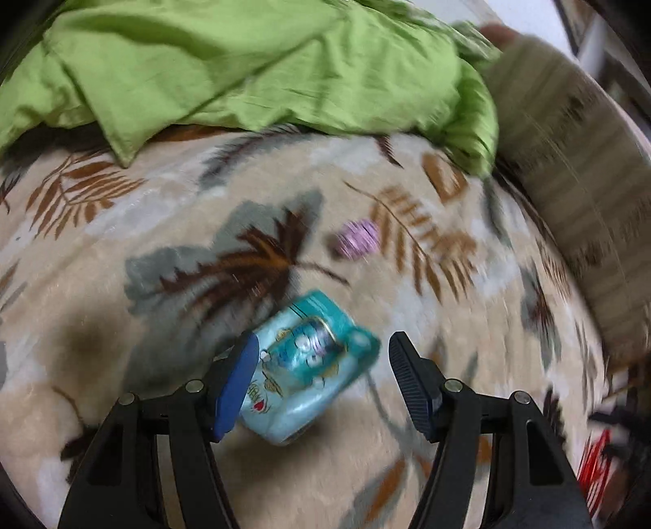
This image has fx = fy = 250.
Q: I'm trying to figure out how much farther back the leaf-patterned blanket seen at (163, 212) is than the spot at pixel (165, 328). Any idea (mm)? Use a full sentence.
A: Along the optical axis, the leaf-patterned blanket seen at (163, 212) is offset behind the spot at pixel (165, 328) by 41 mm.
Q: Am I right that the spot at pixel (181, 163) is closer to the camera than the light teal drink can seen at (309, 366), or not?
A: nope
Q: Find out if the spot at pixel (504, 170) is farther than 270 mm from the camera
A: yep
